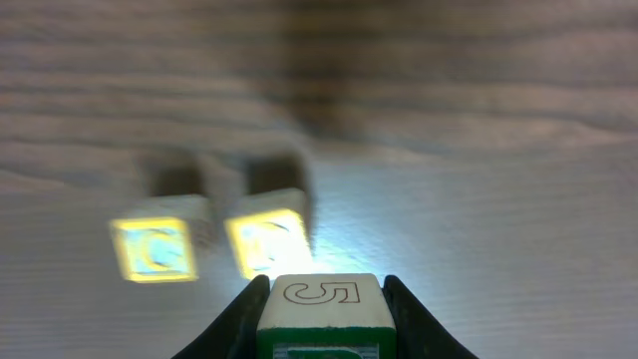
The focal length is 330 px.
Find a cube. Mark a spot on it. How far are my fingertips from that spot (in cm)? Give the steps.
Where the fingertips would meet: pixel (318, 294), depth ≈ 9.5 cm
Cube: pixel (326, 317), depth ≈ 7.3 cm
Ahead = object depth - fingertip depth = 7.3 - 9.5 = -2.2 cm
Right of the fingertips ≈ 0.2 cm
Down from the fingertips ≈ -0.3 cm
Straight-line distance = sqrt(ahead^2 + right^2 + down^2) = sqrt((-2.2)^2 + 0.2^2 + (-0.3)^2) = 2.2 cm
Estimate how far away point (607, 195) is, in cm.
16.2
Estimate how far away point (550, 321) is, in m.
0.182
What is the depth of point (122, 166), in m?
0.160
